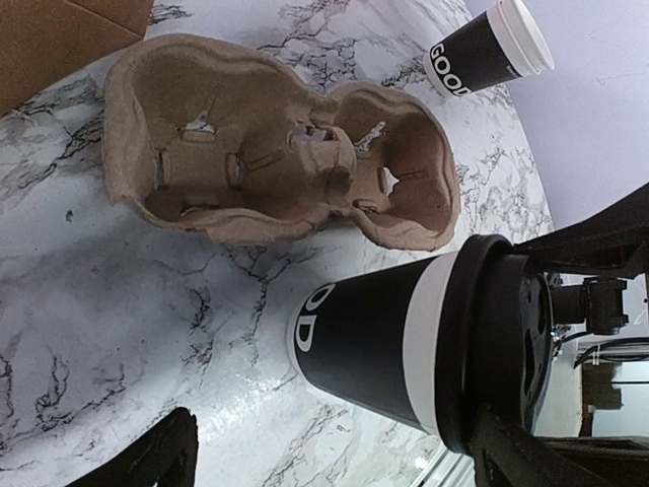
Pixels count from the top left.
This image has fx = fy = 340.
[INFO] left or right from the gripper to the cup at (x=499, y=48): right
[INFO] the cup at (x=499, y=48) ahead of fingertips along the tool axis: 248 mm
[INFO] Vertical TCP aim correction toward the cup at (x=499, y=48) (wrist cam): up
